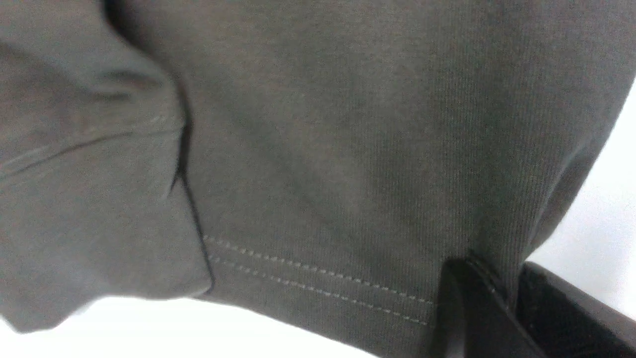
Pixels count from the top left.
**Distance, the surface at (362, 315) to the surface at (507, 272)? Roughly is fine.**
About 40 mm.

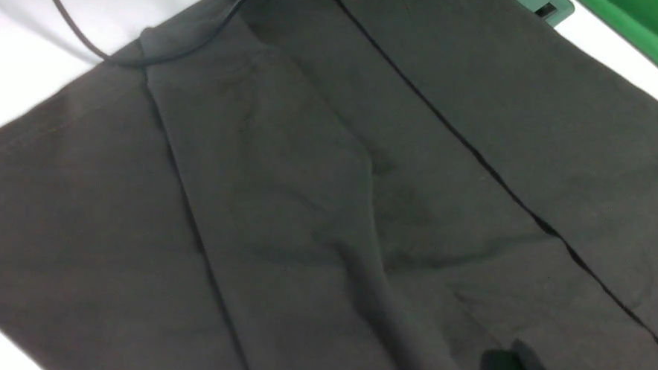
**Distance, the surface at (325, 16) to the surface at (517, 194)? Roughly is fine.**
About 222 mm.

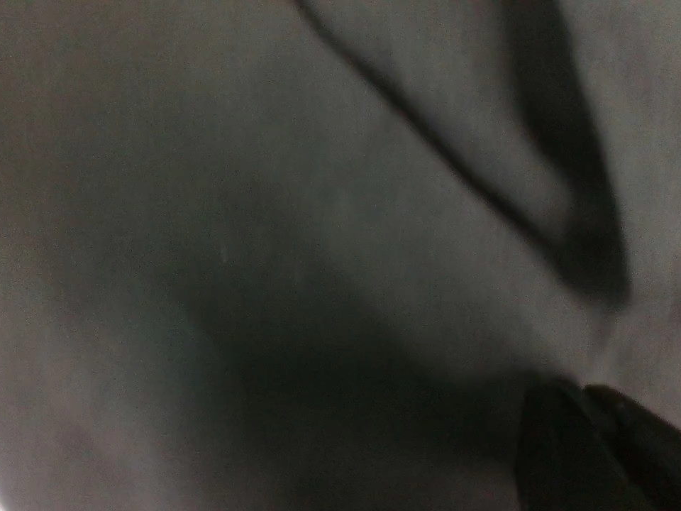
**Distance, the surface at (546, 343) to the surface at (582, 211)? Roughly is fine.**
About 30 mm.

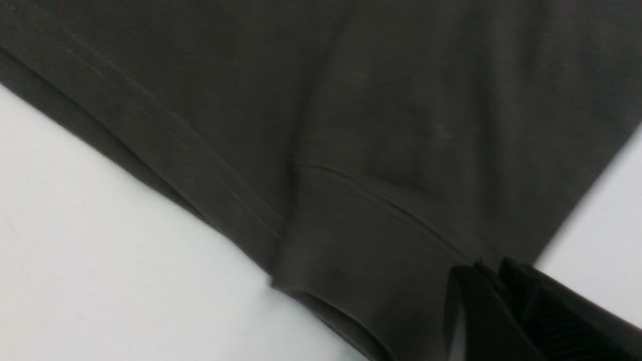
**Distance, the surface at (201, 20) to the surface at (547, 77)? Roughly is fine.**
About 152 mm.

